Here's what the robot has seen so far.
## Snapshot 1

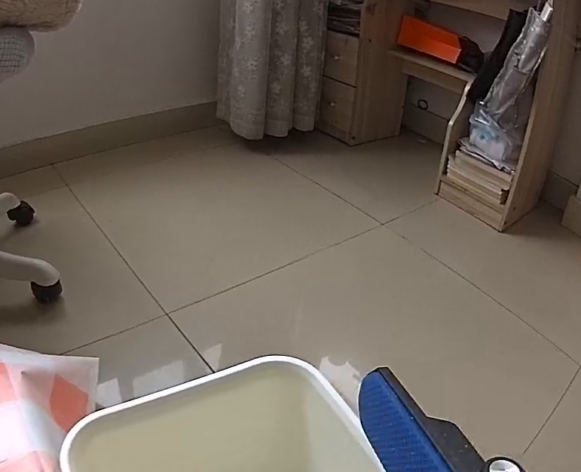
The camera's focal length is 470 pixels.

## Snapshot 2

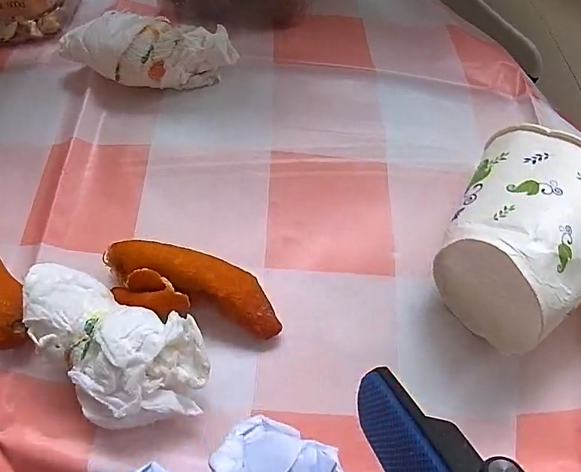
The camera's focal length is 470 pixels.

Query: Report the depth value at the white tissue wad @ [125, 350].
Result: 0.5 ft
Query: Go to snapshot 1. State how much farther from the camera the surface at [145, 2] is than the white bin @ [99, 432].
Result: 3.0 ft
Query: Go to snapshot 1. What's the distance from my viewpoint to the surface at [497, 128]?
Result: 3.7 ft
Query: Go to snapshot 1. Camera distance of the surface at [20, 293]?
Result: 2.6 ft
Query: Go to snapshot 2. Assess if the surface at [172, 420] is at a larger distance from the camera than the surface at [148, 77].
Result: nope
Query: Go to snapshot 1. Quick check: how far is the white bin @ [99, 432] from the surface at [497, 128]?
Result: 3.8 ft
